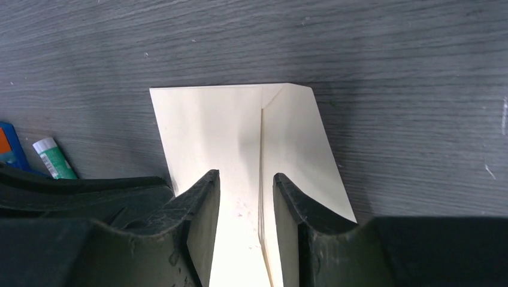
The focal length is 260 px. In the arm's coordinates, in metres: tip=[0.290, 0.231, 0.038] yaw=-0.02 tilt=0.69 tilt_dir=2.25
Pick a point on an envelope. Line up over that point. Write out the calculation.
Envelope: at (244, 130)
Spot straight below the gripper: (264, 161)
Offset right in the image ≈ -0.015 m
Offset up in the image ≈ 0.020 m
Image right, in the arm's axes = (cos(yaw), sin(yaw)) = (cos(-0.02), sin(-0.02)) = (1.000, -0.020)
Image up, in the arm's axes = (-sin(yaw), cos(yaw)) = (0.020, 1.000)
Move = offset right · image right + offset up · image up = -0.015 · (1.000, -0.020) + 0.020 · (0.020, 1.000) = (-0.015, 0.020) m
New position = tip + move = (0.290, 0.231) + (-0.015, 0.020) = (0.275, 0.251) m
Length of the move = √((-0.015)² + 0.020²) = 0.025 m
Already lined up (within 0.02 m)? 0.025 ≥ 0.02, so no
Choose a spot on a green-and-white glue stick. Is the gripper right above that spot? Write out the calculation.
Green-and-white glue stick: at (47, 147)
Spot straight below the gripper: (264, 161)
Offset right in the image ≈ -0.257 m
Offset up in the image ≈ -0.032 m (measured in the arm's xy plane; from this camera angle, the point appears above the landing spot)
Image right, in the arm's axes = (cos(yaw), sin(yaw)) = (cos(-0.02), sin(-0.02)) = (1.000, -0.020)
Image up, in the arm's axes = (-sin(yaw), cos(yaw)) = (0.020, 1.000)
Move = offset right · image right + offset up · image up = -0.257 · (1.000, -0.020) + (-0.032) · (0.020, 1.000) = (-0.258, -0.027) m
New position = tip + move = (0.290, 0.231) + (-0.258, -0.027) = (0.032, 0.204) m
Length of the move = √((-0.258)² + (-0.027)²) = 0.259 m
Lined up (within 0.02 m)? 0.259 ≥ 0.02, so no
